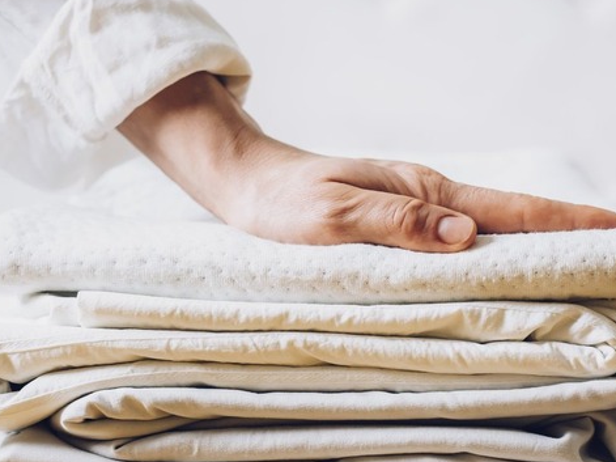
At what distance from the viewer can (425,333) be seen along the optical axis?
1.56ft

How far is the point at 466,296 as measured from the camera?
468mm

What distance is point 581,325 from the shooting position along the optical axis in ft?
1.51

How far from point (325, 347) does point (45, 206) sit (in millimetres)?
232

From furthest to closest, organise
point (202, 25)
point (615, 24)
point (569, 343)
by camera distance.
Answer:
point (615, 24) → point (202, 25) → point (569, 343)

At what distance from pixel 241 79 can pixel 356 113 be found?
707mm

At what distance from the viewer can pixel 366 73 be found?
1.29m

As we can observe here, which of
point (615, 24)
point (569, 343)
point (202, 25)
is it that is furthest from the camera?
point (615, 24)

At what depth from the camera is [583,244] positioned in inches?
18.2

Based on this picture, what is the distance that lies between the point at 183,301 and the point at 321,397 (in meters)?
0.09

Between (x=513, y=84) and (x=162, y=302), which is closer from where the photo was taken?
(x=162, y=302)

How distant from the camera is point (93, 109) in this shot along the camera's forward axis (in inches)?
22.8

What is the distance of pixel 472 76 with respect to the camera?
4.15 feet

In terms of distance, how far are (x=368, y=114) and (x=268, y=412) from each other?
2.87ft

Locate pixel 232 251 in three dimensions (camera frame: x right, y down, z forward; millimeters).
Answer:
(-41, 11, 483)

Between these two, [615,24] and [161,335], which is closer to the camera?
[161,335]

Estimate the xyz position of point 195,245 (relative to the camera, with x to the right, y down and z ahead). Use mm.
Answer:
(-62, 8, 489)

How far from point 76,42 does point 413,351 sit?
0.30m

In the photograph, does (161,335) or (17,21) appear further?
(17,21)

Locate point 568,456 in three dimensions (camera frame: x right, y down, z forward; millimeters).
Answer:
(135, 117, 473)

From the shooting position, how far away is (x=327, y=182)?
1.69 ft

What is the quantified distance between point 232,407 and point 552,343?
0.56ft

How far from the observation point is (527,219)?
509mm
